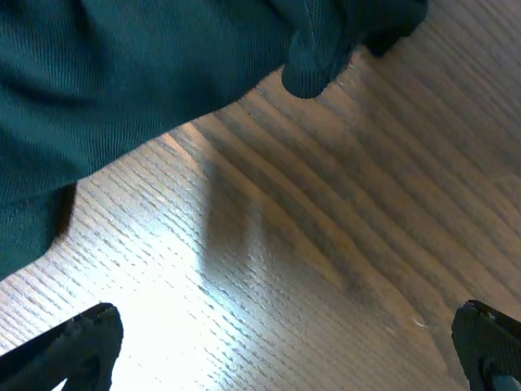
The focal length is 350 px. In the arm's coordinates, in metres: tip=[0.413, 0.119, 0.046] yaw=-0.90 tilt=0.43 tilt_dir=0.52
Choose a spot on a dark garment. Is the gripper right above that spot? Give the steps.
Dark garment: pixel (75, 75)
Spot straight below the gripper: (277, 271)
Error right in the image ~ -0.073 m
Error up in the image ~ 0.074 m
Image right, in the arm's axes = (cos(yaw), sin(yaw)) = (cos(-0.90), sin(-0.90)) = (0.622, -0.783)
Image up, in the arm's axes = (-sin(yaw), cos(yaw)) = (0.783, 0.622)
Move = error right * image right + error up * image up = -0.073 * (0.622, -0.783) + 0.074 * (0.783, 0.622) = (0.013, 0.103) m
Target = tip + move = (0.413, 0.119) + (0.013, 0.103) = (0.426, 0.222) m
Length of the move = sqrt(0.013**2 + 0.103**2) = 0.104 m
Lined up (within 0.02 m)? 0.104 >= 0.02, so no
